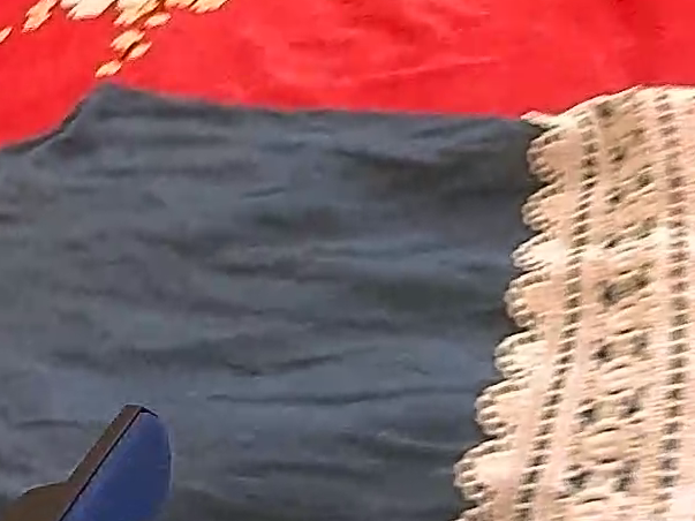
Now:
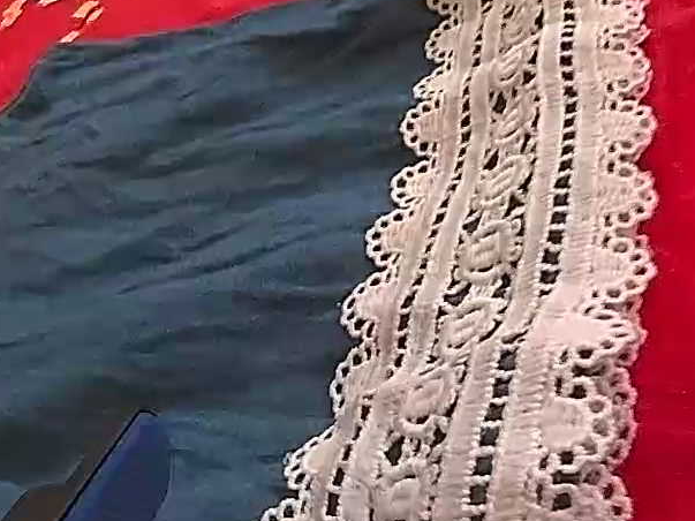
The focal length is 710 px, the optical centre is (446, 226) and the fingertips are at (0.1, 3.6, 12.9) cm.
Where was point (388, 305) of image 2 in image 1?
[506, 476]
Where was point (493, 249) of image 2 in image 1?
[613, 446]
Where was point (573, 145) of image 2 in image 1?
[685, 359]
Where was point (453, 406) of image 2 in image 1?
out of view
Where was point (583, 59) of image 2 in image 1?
[694, 273]
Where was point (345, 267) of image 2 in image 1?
[460, 430]
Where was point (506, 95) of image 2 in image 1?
[616, 290]
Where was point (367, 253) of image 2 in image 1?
[478, 418]
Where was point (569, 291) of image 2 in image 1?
[686, 497]
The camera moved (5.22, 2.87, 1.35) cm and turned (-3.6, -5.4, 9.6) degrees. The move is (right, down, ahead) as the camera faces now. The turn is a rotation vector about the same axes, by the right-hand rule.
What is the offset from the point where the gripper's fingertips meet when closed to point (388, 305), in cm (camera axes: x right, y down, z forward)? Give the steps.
In image 1: (506, 476)
Lens distortion: small
Corrected for the turn = (506, 476) rotated by (3.6, 5.4, -9.6) degrees = (609, 411)
Disparity in x = 609 - 388 = 221 px
Pixels from centre = 609 - 446 = 163 px
Depth = (focal length × move right - pixels from centre × move ahead) / disparity = (710 × 5.22 - 163 × 1.35) / 221 = (3706.2 - 220.05) / 221 = 3486.15 / 221 = 15.8 cm
Right of the camera = (x - centre x) × depth / focal length = (388 - 446) × 15.8 / 710 = -1.3 cm
Down from the camera = (y - centre y) × depth / focal length = (305 - 226) × 15.8 / 710 = 1.8 cm
Offset = (right, down, depth) - fingertips = (-1.3, 1.8, 15.8) - (0.1, 3.6, 12.9) = (-1.4, -1.8, 2.9) cm
Between the fingers? no
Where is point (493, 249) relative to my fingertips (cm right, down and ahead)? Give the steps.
In image 1: (613, 446)
Lens distortion: large, but it has little effect on this depth
Corrected for the turn = (613, 446) rotated by (3.6, 5.4, -9.6) degrees = (713, 367)
Disparity in x = 713 - 493 = 220 px
Pixels from centre = 713 - 446 = 267 px
Depth = (focal length × move right - pixels from centre × move ahead) / disparity = (710 × 5.22 - 267 × 1.35) / 220 = (3706.2 - 360.45) / 220 = 3345.75 / 220 = 15.2 cm
Right of the camera = (x - centre x) × depth / focal length = (493 - 446) × 15.2 / 710 = 1.0 cm
Down from the camera = (y - centre y) × depth / focal length = (249 - 226) × 15.2 / 710 = 0.5 cm
Offset = (right, down, depth) - fingertips = (1.0, 0.5, 15.2) - (0.1, 3.6, 12.9) = (0.9, -3.1, 2.3) cm
Between the fingers? no
